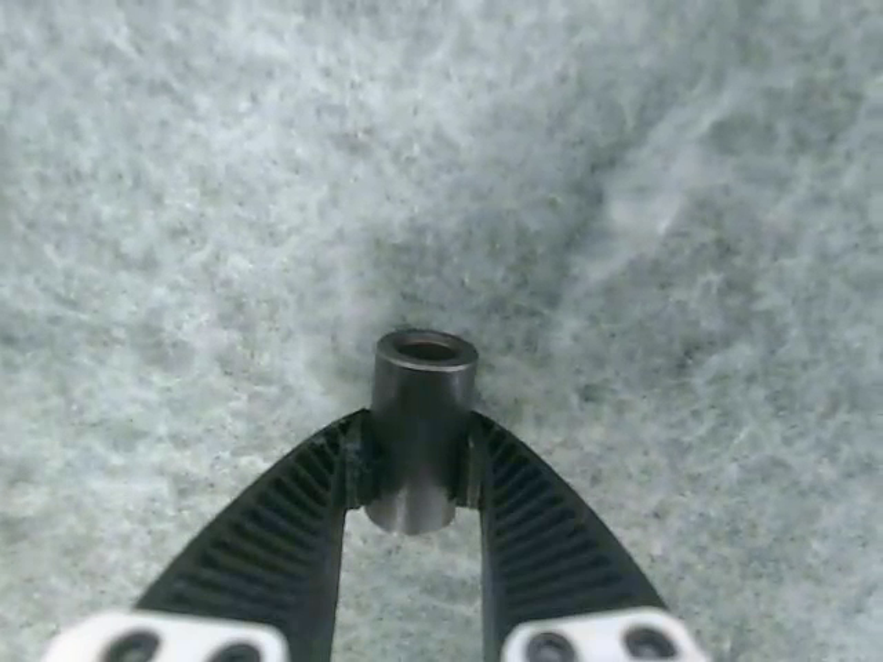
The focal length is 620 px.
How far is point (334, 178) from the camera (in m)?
0.116
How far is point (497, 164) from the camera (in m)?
0.115
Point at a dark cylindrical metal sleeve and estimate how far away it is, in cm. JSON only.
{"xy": [424, 368], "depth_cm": 10.7}
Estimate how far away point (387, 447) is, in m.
0.113
